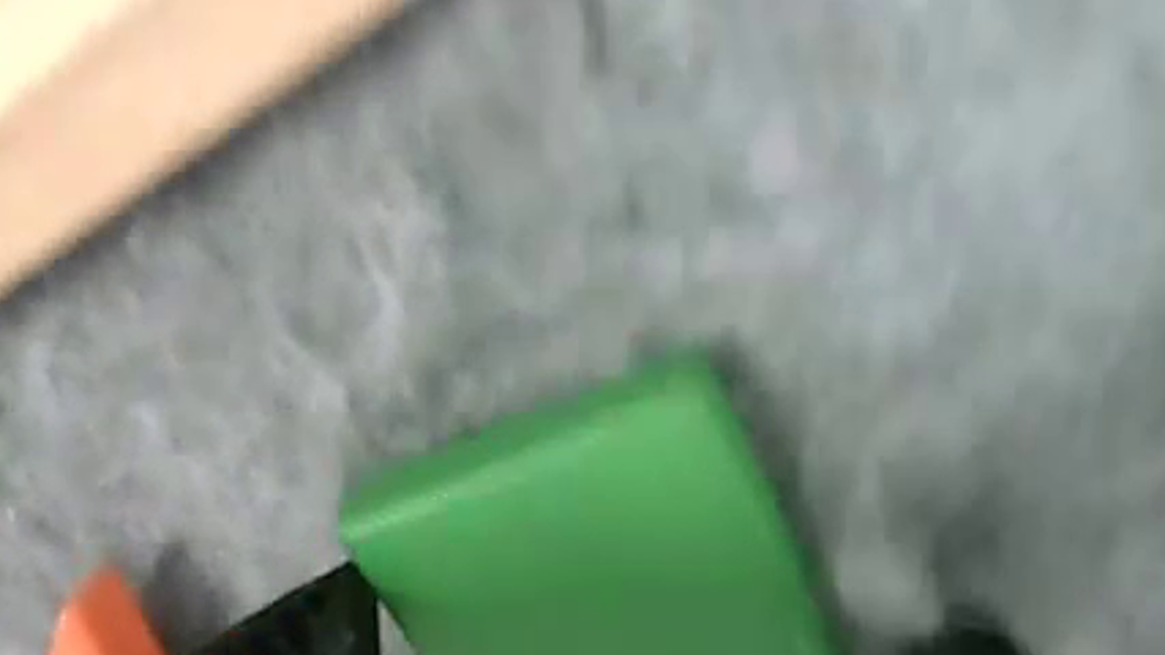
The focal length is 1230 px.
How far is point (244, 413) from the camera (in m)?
0.115
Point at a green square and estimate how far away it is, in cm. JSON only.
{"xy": [590, 563], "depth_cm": 10.9}
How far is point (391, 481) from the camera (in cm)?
11.2
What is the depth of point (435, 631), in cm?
11.5
